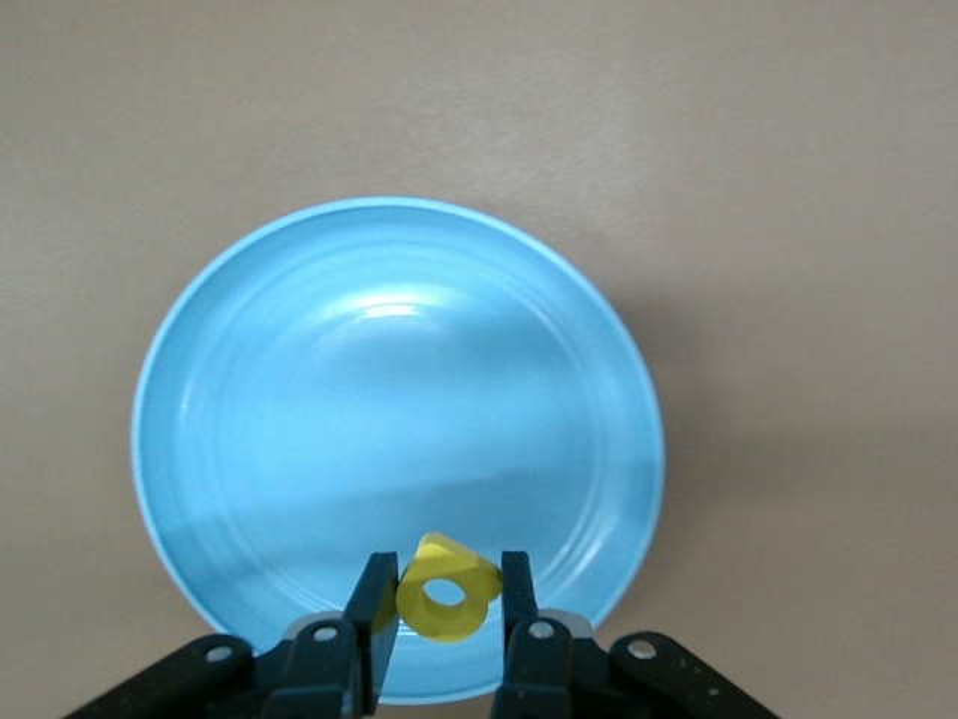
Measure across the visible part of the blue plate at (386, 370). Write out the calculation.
True size ≈ 19.1 cm
Edge pixels: (133, 439), (653, 395)
Size in the image = √((653 − 133)² + (439 − 395)²) = 522 px
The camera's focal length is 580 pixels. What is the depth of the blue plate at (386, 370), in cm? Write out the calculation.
Distance = focal length × true size / size in the image = 580 × 19.1 / 522 = 21.2 cm
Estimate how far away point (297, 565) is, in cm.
23.5
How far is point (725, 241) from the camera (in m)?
0.218
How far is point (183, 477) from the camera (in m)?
0.222
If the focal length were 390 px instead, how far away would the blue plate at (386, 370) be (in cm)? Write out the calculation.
Distance = focal length × true size / size in the image = 390 × 19.1 / 522 = 14.3 cm
